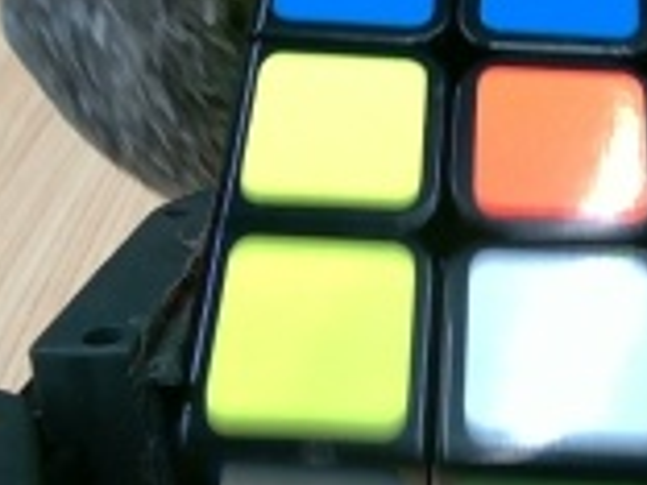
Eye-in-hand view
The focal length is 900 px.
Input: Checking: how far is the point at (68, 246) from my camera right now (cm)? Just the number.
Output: 27.3
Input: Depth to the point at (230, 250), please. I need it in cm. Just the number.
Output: 7.8
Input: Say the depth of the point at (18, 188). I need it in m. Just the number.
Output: 0.296
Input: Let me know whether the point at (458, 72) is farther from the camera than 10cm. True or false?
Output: False.
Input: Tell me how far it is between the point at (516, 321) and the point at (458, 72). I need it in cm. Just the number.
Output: 2.7
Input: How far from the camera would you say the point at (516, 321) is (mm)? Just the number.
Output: 72
